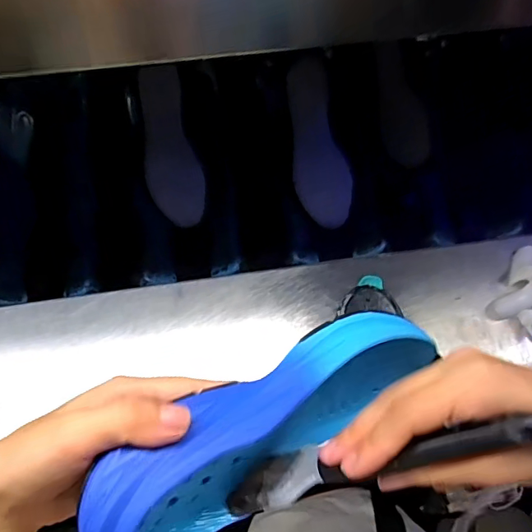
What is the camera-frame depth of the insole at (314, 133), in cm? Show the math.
Edge pixels: (293, 63), (335, 229)
Physical size across the view ≈ 22.7 cm
Size in the image = √((335 − 293)² + (229 − 63)²) = 171 px
Focal length ≈ 490 px
Depth = focal length × physical size ÷ size in the image = 490 × 22.7 ÷ 171 = 65.0 cm
